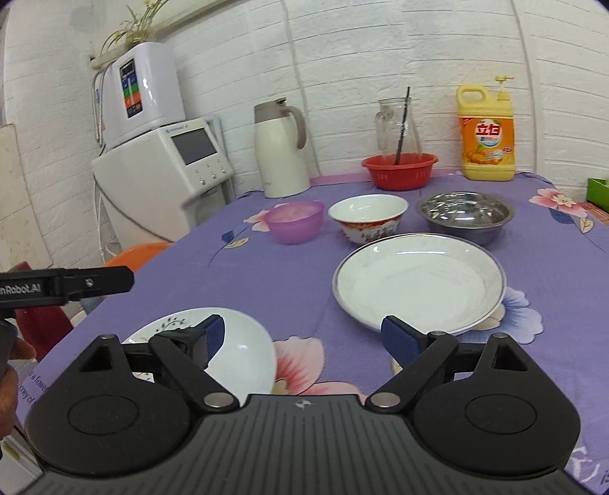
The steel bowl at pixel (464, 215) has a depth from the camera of 377 mm.
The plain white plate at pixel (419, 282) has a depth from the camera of 288 mm.
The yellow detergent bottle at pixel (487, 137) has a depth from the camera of 528 mm.
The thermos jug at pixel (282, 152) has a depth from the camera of 691 mm.
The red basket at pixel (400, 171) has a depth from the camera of 567 mm.
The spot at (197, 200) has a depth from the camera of 791 mm.
